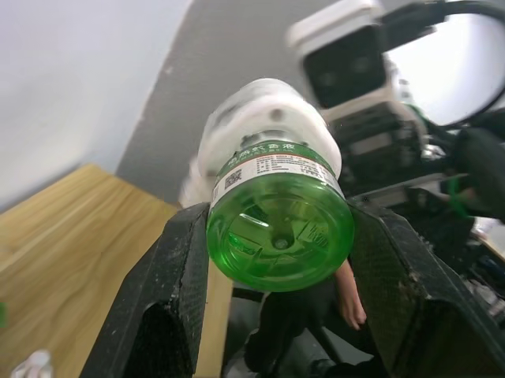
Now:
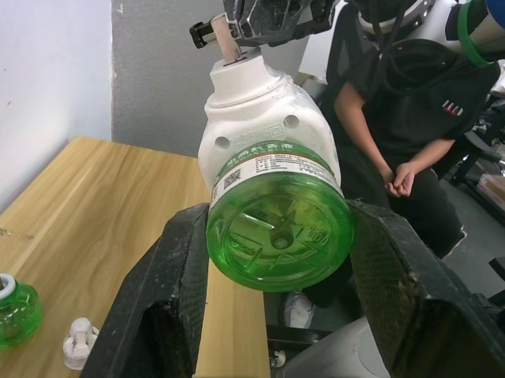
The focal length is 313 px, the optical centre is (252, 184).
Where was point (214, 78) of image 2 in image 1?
moved
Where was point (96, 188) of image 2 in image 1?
[92, 218]
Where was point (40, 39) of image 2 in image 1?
[96, 78]
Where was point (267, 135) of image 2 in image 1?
moved
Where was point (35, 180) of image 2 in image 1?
[38, 195]
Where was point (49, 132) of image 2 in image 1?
[67, 154]
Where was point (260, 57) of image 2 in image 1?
moved
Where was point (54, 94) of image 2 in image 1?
[86, 123]
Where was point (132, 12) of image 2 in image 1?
[177, 74]
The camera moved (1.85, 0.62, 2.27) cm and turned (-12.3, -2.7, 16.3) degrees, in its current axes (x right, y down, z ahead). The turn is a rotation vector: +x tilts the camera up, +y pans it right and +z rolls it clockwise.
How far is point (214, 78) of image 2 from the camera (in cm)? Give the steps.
Same point in image 1: it moved, so can't triangulate
Depth by eye ≈ 10.9 cm
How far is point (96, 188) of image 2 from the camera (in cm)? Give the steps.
Same point in image 1: (92, 218)
Lens distortion: small
With the camera's turn undone = (92, 218) rotated by (12.3, 2.7, -16.3) degrees = (118, 191)
Parallax in x = 118 - 96 = 22 px
Pixels from centre = 118 - 252 = -134 px
Depth = (focal length · move right - pixels from centre · move ahead) / parallax = (313 · 1.85 - (-134) · 2.27) / 22 = (579.05 - (-304.18)) / 22 = 883.23 / 22 = 40.1 cm
